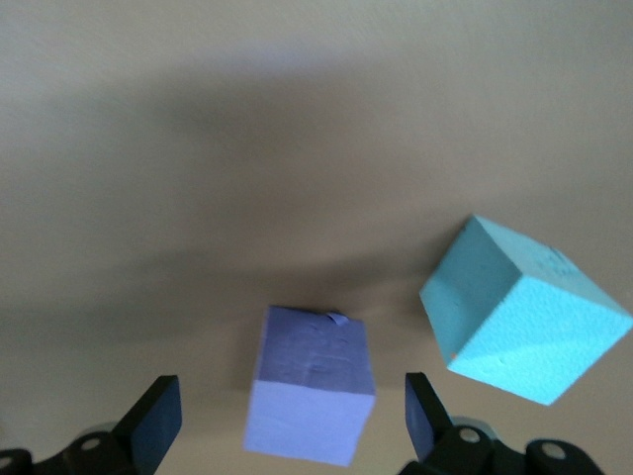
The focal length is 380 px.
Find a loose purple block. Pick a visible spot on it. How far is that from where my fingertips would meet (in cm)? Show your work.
Where the fingertips would meet: at (293, 378), depth: about 16.4 cm
Loose purple block: at (312, 397), depth: about 19.1 cm
Ahead = object depth - fingertip depth = 19.1 - 16.4 = 2.7 cm
Right of the fingertips: about 0.7 cm
Down from the fingertips: about 1.9 cm
Total distance = sqrt(ahead^2 + right^2 + down^2) = sqrt(2.7^2 + 0.7^2 + 1.9^2) = 3.4 cm
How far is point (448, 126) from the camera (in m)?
0.184
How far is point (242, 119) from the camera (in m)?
0.185
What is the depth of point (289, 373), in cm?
19.6
